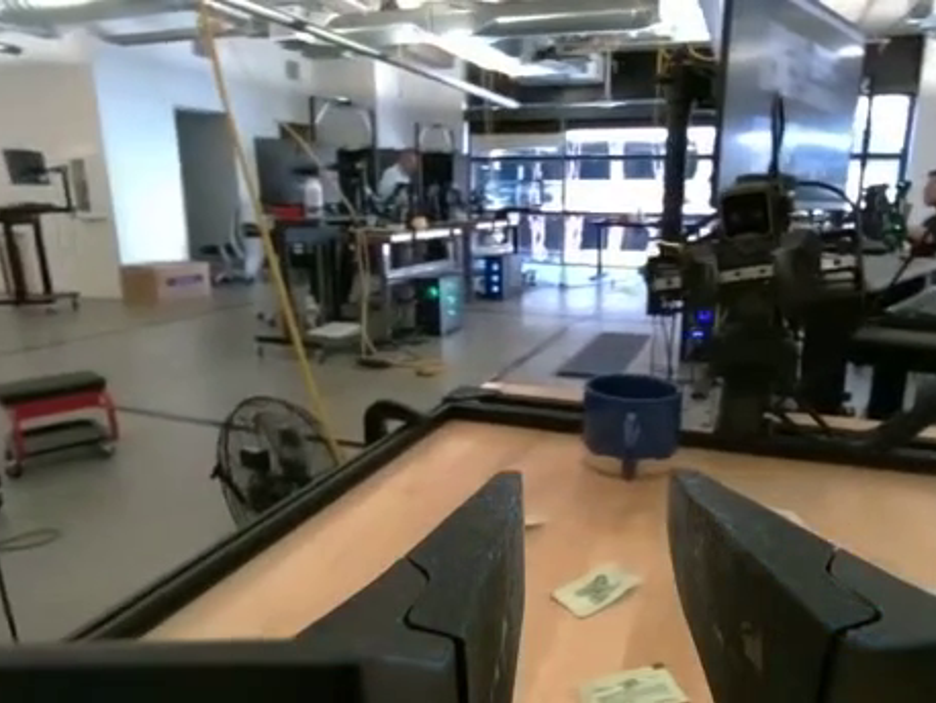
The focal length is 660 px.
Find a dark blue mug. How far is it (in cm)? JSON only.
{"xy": [632, 401], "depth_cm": 65.4}
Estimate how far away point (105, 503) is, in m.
2.526
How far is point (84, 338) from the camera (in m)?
4.933
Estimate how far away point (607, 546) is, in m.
0.547
